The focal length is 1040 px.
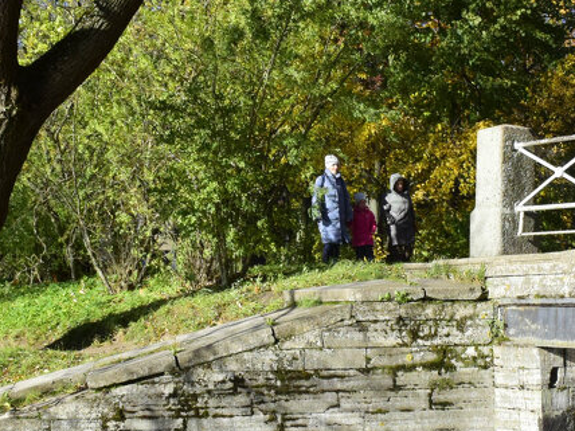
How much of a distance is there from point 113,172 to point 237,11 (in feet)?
9.01

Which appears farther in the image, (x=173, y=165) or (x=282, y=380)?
(x=173, y=165)

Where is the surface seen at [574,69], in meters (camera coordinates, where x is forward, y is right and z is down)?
(19.98, 5.59, -2.88)

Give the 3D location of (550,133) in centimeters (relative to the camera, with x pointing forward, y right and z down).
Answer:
(1963, 502, -159)

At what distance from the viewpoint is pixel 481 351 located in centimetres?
940

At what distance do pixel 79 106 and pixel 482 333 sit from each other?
24.8ft

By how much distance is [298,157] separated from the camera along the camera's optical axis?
13230mm

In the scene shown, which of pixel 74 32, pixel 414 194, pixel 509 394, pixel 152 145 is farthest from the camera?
pixel 414 194

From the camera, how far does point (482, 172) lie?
9.83 m

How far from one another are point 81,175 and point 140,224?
3.62 ft

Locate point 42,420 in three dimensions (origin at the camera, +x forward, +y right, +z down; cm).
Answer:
(926, -205, 176)

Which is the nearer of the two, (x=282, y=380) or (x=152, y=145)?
(x=282, y=380)

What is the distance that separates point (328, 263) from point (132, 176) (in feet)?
11.5

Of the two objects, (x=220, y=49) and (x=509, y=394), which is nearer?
(x=509, y=394)

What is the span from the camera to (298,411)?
9327mm

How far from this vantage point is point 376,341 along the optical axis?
940cm

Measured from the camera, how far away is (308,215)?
13.7m

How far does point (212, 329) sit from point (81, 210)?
5413 millimetres

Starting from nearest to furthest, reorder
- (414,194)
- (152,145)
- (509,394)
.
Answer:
1. (509,394)
2. (152,145)
3. (414,194)

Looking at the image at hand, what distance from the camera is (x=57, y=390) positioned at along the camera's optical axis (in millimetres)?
9463

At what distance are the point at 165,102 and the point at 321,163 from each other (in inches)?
89.3

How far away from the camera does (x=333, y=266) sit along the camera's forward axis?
11.4 metres

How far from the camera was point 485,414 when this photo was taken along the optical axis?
9.32 metres
